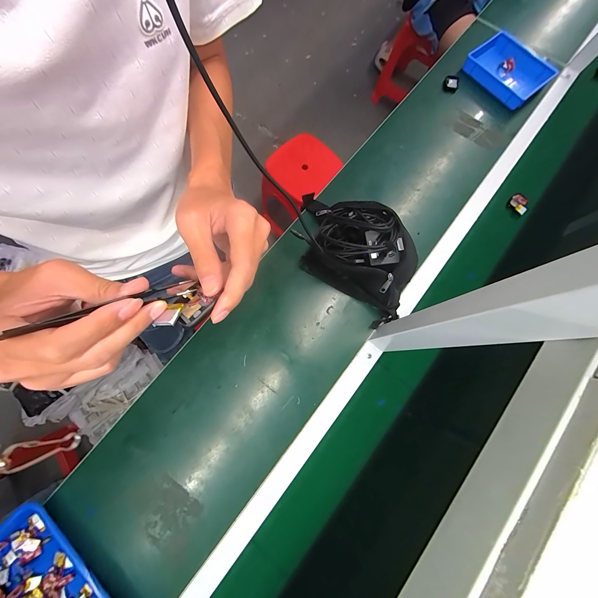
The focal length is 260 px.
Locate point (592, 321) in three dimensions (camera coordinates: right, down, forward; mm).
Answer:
(178, 13, 156)

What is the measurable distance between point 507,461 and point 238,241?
22.8 cm

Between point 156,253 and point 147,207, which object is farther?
point 156,253

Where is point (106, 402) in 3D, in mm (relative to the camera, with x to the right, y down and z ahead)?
(-714, 384, 949)

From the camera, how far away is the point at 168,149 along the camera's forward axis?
0.992ft

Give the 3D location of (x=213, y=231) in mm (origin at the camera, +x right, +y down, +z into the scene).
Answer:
(-73, -58, 221)

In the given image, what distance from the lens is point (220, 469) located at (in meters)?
0.495

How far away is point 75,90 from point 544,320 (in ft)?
1.260

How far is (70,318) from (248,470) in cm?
46.2

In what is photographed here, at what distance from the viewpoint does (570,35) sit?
32.25 inches

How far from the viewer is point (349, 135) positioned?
5.111 feet

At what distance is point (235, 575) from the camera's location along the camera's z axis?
0.455 metres

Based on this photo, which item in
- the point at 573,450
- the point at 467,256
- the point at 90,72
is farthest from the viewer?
the point at 467,256

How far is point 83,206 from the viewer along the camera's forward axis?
0.281 meters

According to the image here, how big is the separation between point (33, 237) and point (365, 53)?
200.7 centimetres

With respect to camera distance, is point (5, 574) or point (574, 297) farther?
point (5, 574)

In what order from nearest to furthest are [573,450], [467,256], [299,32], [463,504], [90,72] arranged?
[573,450] → [463,504] → [90,72] → [467,256] → [299,32]

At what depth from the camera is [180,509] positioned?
0.477 meters

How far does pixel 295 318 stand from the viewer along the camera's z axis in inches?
22.08

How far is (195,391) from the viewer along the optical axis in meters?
0.521

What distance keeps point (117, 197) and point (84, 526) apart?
0.583 meters

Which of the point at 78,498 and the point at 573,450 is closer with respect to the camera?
the point at 573,450

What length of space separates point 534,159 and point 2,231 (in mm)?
1067
